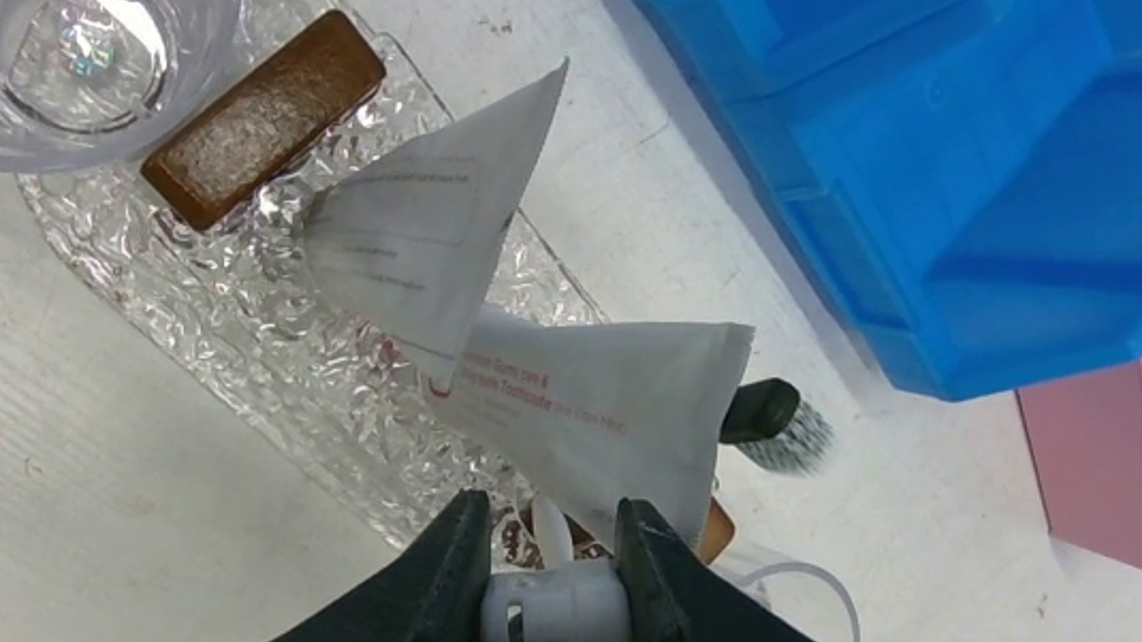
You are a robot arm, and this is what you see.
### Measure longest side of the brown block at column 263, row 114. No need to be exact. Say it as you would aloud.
Fifty-eight millimetres.

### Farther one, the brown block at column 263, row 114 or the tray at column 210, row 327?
The tray.

